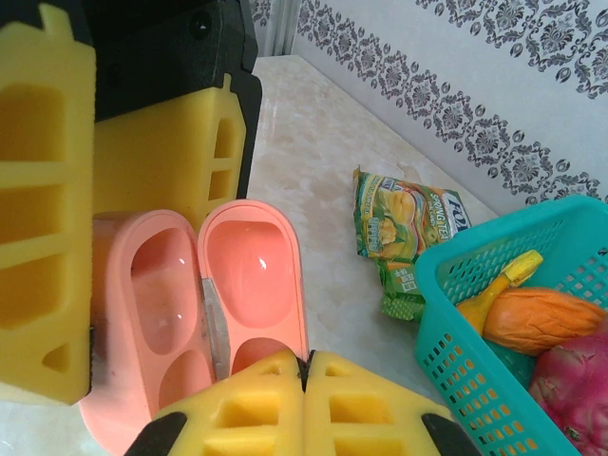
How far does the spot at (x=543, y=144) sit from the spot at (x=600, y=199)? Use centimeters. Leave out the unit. 8.5
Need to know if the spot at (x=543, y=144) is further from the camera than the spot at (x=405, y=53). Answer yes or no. No.
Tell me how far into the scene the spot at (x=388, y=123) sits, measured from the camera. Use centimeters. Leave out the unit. 60.5
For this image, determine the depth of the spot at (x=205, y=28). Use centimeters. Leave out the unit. 8.9
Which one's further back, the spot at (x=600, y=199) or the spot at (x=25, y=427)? spot at (x=600, y=199)
